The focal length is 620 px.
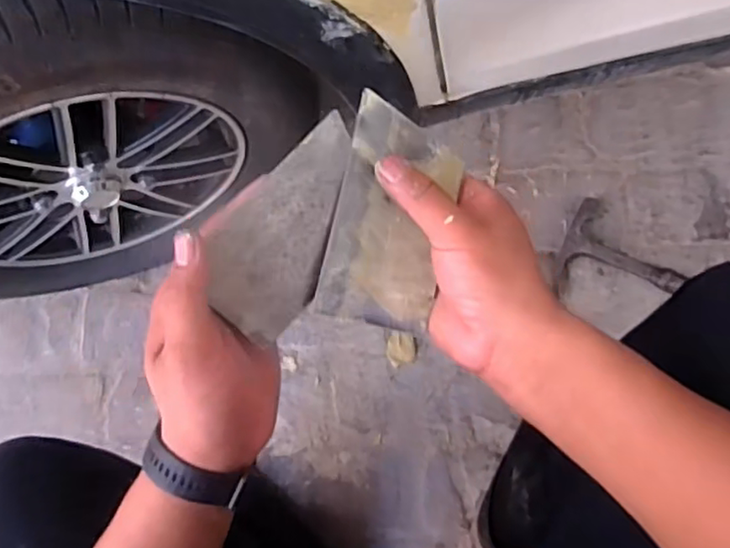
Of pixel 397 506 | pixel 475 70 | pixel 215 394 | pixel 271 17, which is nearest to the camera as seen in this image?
pixel 215 394

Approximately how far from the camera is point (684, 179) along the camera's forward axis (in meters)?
0.900

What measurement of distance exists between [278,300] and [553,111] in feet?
2.313

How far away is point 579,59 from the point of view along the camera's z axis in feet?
2.051

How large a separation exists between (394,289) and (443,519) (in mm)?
575

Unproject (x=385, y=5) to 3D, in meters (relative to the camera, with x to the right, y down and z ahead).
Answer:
(0.014, -0.192, 0.443)

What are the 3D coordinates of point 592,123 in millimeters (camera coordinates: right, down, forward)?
(340, -225, 926)

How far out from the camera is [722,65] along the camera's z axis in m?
0.924

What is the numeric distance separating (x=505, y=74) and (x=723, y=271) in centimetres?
31.1

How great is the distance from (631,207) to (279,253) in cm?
68.7

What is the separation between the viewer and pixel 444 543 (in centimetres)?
84.2

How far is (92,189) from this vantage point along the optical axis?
2.281ft

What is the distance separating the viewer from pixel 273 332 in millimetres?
375

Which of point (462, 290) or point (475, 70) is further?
point (475, 70)

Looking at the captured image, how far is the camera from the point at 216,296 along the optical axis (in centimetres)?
35.9

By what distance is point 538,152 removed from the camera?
0.931 m

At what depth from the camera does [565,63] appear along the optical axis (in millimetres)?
627

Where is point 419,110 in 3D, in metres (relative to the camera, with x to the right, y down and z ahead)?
(0.058, -0.174, 0.660)

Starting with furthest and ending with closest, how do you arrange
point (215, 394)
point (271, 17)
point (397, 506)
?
point (397, 506)
point (271, 17)
point (215, 394)

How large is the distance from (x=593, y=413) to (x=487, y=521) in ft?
1.673

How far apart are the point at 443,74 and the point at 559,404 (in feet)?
1.191

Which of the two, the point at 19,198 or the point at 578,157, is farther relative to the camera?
the point at 578,157

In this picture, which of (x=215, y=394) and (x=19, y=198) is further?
(x=19, y=198)
